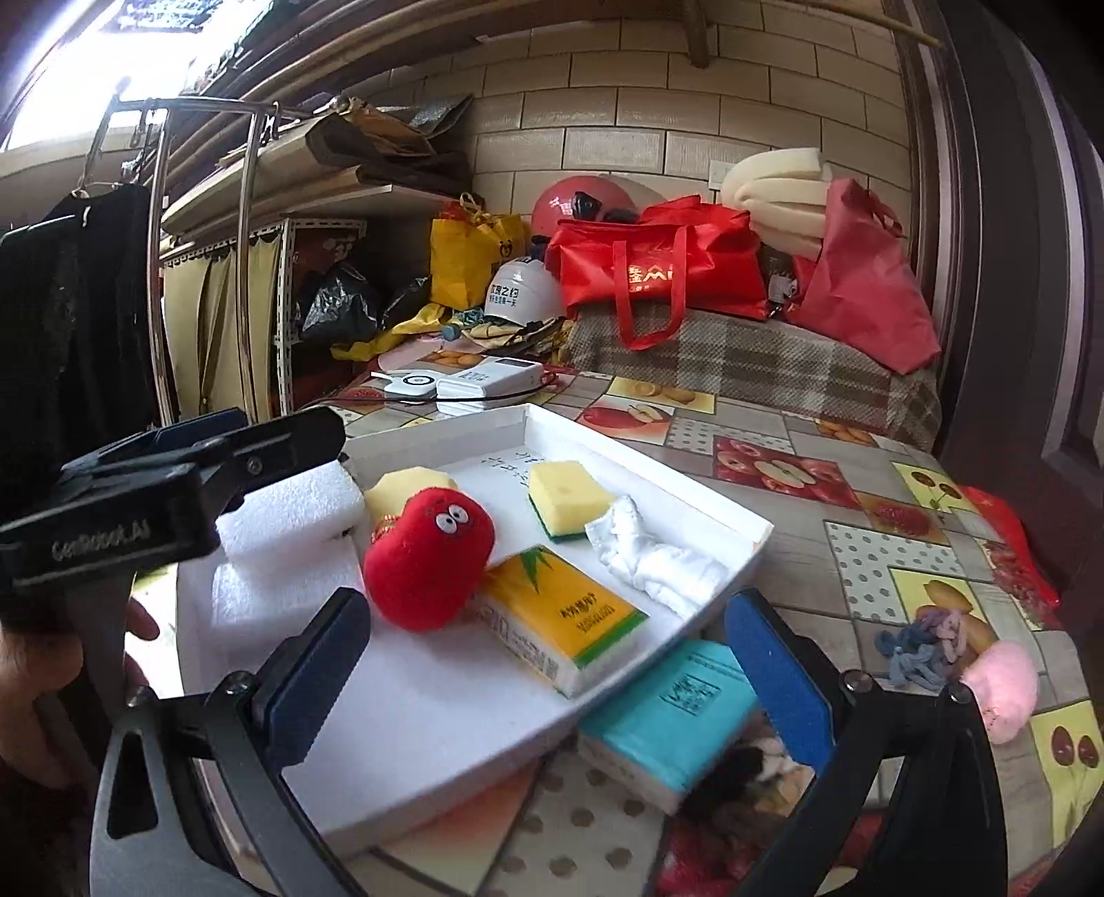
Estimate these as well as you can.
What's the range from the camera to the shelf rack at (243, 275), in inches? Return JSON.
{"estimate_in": 26.5}
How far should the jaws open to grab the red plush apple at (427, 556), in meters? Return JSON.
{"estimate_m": 0.045}
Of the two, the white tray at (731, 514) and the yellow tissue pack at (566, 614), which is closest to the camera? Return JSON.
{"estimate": "yellow tissue pack"}
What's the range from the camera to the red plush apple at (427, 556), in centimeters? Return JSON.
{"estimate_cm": 16.9}
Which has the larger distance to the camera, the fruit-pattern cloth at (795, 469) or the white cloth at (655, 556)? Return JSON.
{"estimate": "fruit-pattern cloth"}
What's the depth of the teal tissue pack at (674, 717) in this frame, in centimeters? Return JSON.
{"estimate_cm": 12.9}
